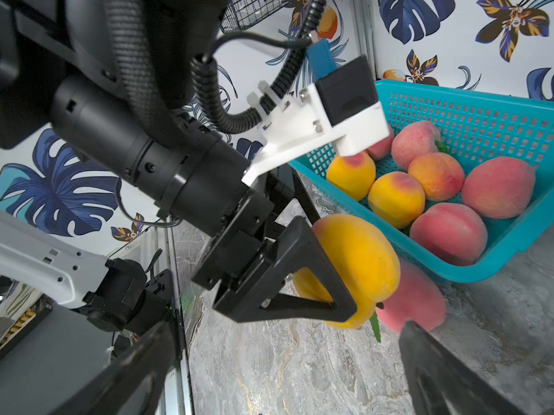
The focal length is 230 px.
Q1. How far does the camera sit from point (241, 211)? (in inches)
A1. Approx. 4.9 inches.

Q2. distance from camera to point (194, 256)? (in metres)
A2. Approx. 0.531 metres.

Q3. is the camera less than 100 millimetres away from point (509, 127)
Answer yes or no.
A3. No.

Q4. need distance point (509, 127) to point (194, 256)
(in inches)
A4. Approx. 23.4 inches.

